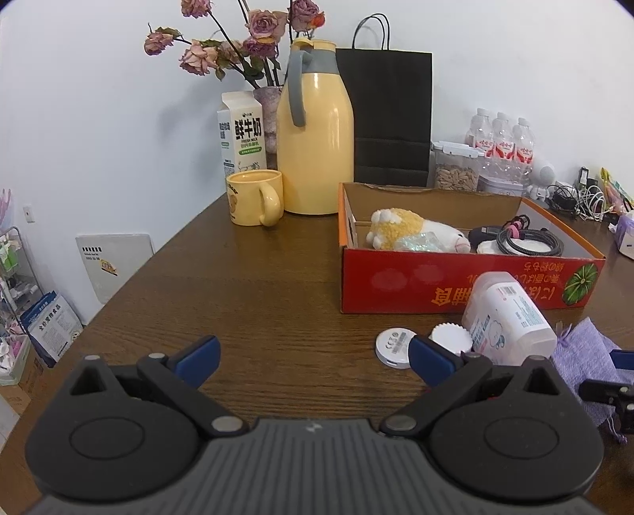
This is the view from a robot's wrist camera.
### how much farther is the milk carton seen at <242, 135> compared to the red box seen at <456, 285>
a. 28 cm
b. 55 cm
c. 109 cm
a

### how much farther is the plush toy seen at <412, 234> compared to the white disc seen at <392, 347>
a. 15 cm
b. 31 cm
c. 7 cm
c

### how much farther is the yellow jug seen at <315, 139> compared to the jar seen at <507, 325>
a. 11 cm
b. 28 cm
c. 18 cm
b

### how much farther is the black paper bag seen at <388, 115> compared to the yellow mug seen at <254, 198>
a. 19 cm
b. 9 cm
b

